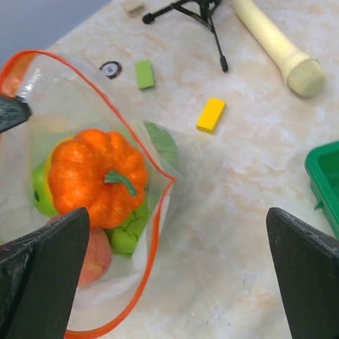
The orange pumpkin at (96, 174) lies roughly 10.8 centimetres from the fingertips.
